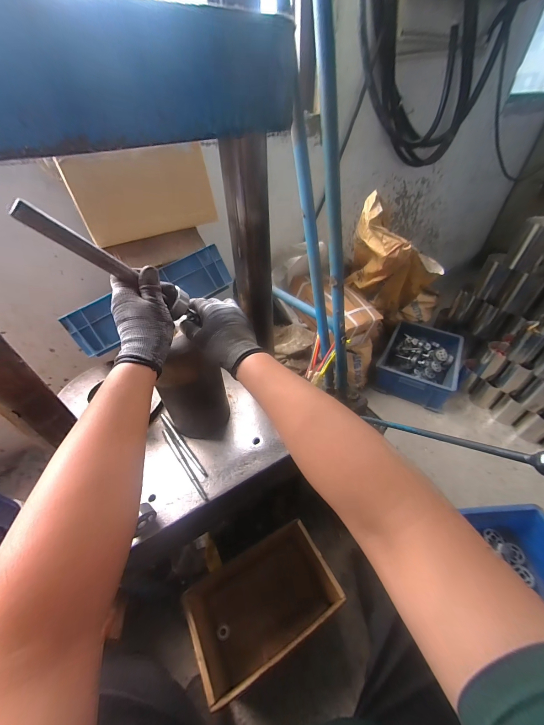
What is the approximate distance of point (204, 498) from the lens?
504 millimetres

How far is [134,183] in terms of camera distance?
626mm

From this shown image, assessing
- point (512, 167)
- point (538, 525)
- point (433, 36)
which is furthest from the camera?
point (512, 167)

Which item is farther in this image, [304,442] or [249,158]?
[249,158]

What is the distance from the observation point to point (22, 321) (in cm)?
81.2

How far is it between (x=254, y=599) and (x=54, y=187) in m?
1.169

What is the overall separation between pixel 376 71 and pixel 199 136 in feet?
3.334

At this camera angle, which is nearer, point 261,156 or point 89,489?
point 89,489

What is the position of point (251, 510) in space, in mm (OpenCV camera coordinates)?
(-58, 424, 774)

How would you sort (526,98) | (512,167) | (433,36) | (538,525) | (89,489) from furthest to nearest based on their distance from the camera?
(512,167)
(526,98)
(433,36)
(538,525)
(89,489)

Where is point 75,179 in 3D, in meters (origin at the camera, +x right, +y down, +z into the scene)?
(-0.408, -0.379, 0.561)

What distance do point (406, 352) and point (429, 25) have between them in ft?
3.635

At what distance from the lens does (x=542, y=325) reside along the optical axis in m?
0.883

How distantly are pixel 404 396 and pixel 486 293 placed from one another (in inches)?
21.81

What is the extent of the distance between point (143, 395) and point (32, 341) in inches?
32.13

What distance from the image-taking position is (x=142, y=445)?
12.28 inches

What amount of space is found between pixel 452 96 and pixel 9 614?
172.0 centimetres

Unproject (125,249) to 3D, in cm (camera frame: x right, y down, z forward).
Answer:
(-37.3, -28.8, 69.0)

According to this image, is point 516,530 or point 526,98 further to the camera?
point 526,98

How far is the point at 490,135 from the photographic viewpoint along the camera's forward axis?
1.190 m

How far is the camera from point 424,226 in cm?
152.4

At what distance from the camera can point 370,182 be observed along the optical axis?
3.825ft

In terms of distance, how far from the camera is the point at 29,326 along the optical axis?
0.834 metres
